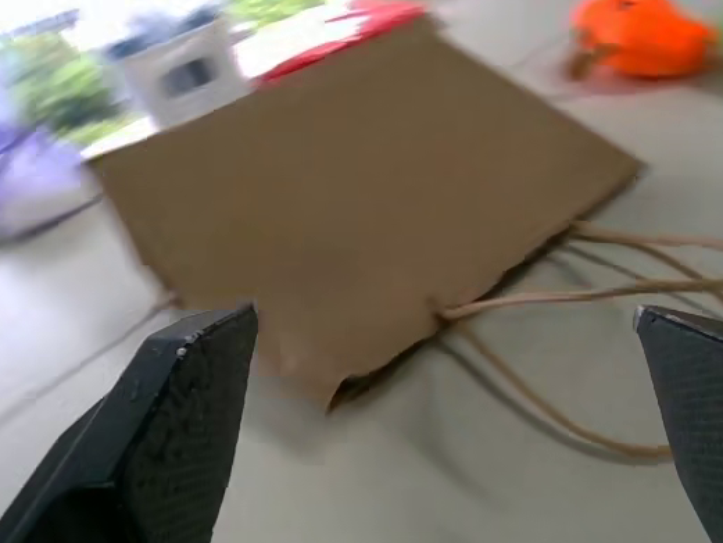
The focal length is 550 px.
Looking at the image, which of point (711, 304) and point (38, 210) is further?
point (38, 210)

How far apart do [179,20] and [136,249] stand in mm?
338

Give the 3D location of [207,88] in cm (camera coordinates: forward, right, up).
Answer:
(45.5, -12.5, 15.0)

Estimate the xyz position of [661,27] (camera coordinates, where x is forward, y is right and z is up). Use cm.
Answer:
(32.7, 18.4, 15.1)

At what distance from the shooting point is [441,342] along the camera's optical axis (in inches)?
8.51

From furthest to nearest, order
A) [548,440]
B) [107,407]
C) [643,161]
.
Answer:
[643,161] → [548,440] → [107,407]

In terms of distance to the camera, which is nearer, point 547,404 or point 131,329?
point 547,404

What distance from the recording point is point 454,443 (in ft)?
0.584

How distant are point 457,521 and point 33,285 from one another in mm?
342

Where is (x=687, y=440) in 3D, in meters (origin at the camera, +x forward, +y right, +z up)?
(0.082, 0.051, -0.027)

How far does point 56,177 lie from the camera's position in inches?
17.66

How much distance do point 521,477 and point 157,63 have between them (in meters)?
0.438

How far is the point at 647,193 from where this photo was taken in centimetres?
25.8

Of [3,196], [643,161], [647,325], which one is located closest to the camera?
[647,325]

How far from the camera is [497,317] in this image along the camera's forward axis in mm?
218

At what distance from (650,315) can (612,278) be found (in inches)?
5.18

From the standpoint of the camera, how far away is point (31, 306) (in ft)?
1.165

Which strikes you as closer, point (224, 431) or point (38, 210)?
point (224, 431)

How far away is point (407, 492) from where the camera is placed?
0.169 m

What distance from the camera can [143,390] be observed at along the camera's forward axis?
6.6cm

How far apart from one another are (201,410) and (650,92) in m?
0.368

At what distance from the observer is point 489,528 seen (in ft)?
0.491

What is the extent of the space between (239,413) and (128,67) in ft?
1.460
